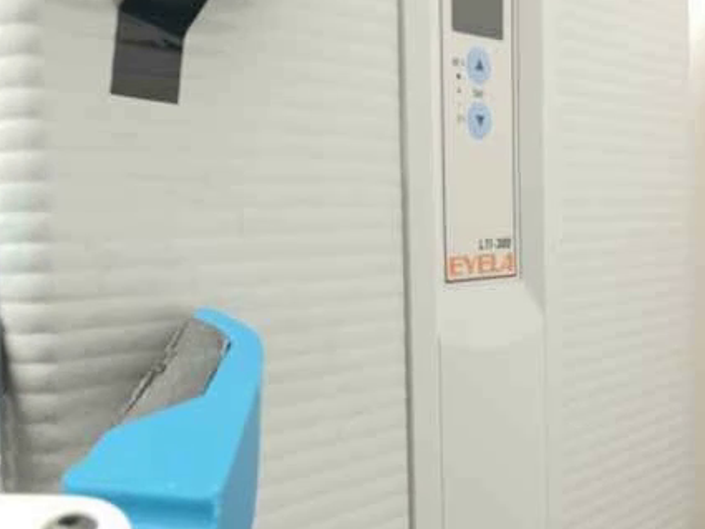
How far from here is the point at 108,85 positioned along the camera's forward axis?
15.6cm

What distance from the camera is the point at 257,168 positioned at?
0.175 metres

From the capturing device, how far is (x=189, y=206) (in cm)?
16.4

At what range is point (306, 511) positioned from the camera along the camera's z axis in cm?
18.2

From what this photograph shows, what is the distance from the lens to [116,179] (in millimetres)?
156

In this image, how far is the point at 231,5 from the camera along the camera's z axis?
0.579 ft

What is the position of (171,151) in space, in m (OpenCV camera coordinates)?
(-0.042, -0.026, 0.164)

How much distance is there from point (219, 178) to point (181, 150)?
0.036 ft

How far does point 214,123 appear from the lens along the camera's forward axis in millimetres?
172

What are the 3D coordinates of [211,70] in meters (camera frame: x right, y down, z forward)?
(-0.034, -0.047, 0.172)

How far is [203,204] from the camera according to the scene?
166 mm

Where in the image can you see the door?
[312, 315]
